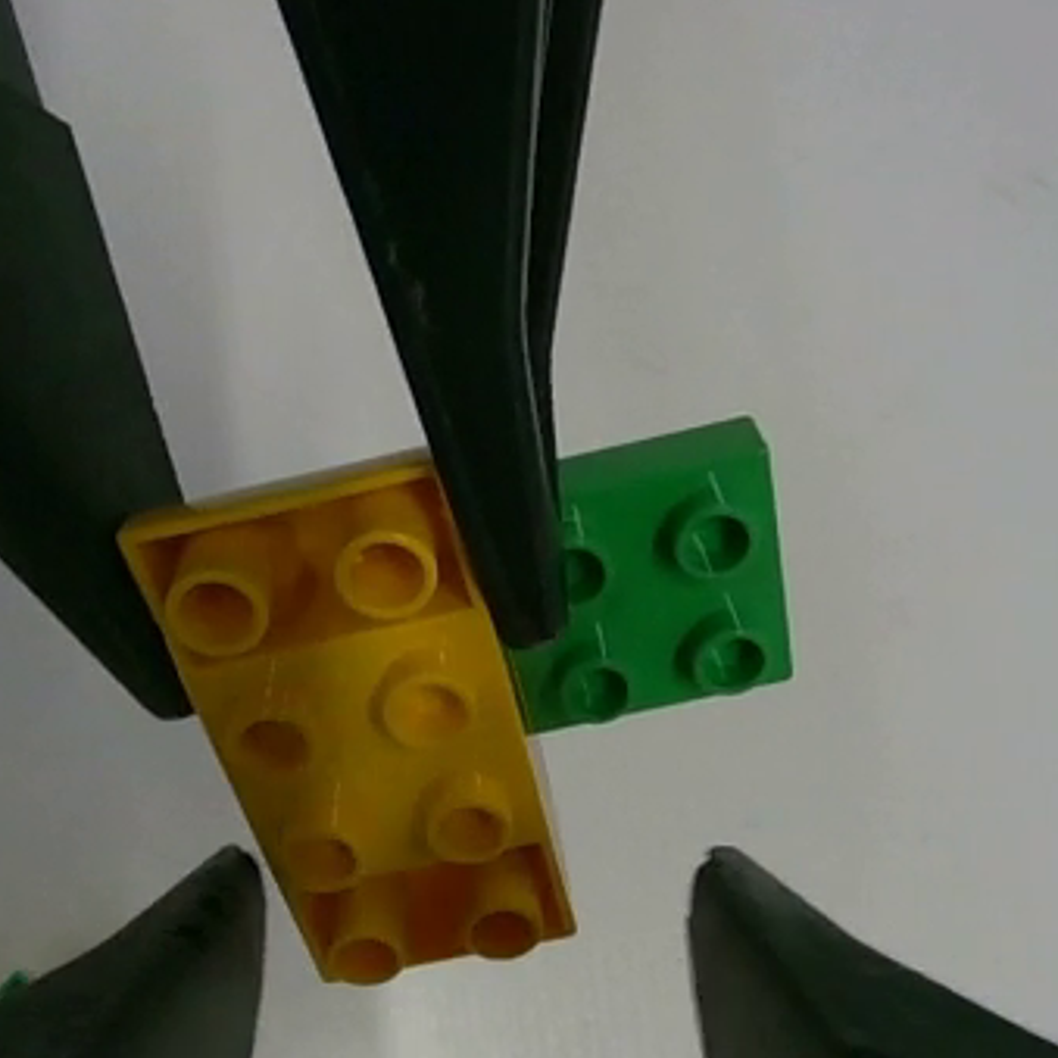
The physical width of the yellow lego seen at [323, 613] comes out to 3.1 cm.
